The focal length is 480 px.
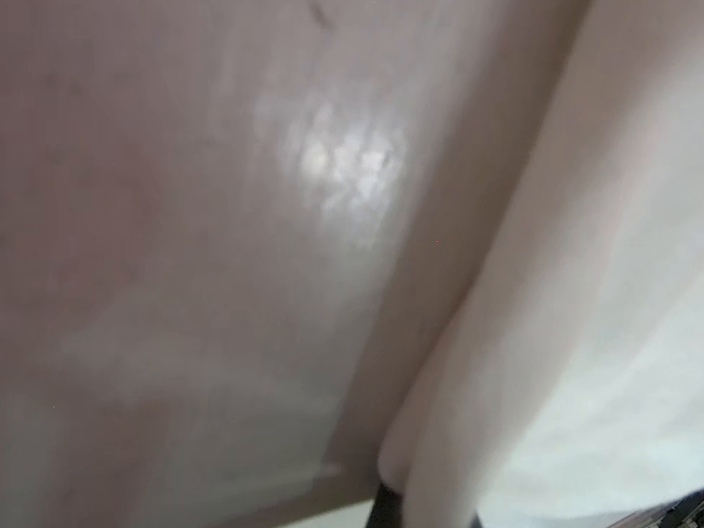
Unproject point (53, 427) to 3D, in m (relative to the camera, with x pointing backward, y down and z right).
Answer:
(-0.056, 0.015, -0.030)

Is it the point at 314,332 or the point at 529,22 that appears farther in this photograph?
the point at 314,332

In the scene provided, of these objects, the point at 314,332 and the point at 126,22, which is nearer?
the point at 126,22

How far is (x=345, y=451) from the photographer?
8.4 cm

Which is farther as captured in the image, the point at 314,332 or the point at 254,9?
the point at 314,332

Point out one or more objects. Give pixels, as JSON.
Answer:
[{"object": "cloth", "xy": [697, 246]}]

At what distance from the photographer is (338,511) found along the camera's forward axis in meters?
0.098

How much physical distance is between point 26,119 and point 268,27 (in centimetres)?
1.7

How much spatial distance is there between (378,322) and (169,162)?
34 millimetres

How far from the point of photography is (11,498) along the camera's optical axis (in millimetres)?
60

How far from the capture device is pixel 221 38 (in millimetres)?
36

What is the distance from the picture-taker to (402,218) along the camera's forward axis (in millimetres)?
54

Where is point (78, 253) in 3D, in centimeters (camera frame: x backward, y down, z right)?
(-4.3, -0.1, -2.2)

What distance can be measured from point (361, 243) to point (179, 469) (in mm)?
38

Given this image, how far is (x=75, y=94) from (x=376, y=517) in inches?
2.82

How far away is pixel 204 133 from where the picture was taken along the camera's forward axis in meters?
0.040

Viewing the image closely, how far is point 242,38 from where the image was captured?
0.036m

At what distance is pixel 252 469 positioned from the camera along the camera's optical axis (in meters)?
0.076
